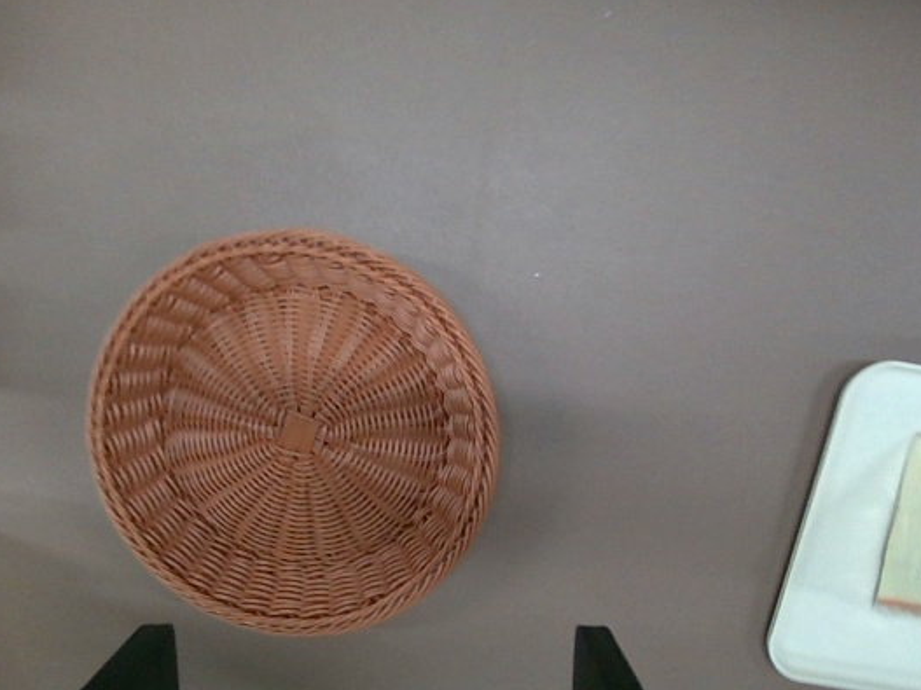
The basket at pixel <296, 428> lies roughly 36.9 cm from the fingertips.
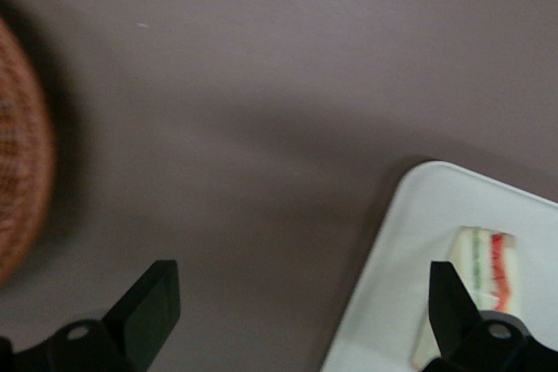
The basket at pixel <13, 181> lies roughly 30.3 cm from the fingertips.
